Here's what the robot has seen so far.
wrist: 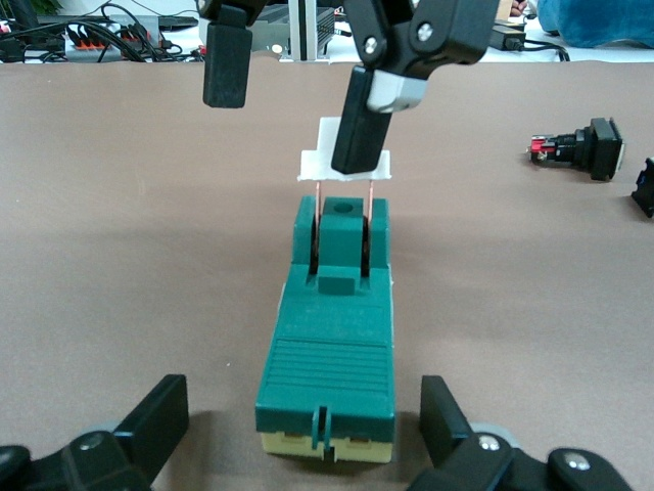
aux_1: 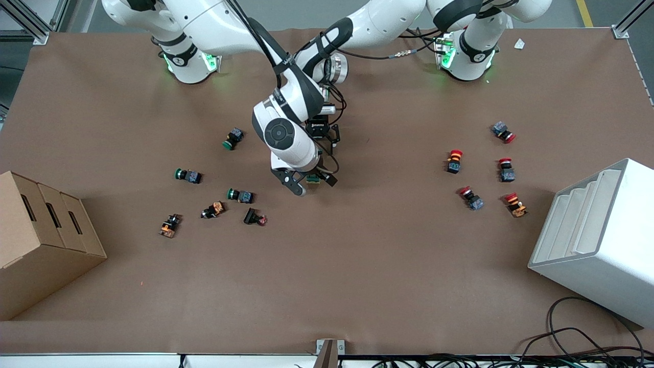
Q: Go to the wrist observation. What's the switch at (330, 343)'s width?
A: 1.7 inches
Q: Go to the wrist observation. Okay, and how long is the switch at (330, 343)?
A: 4.3 inches
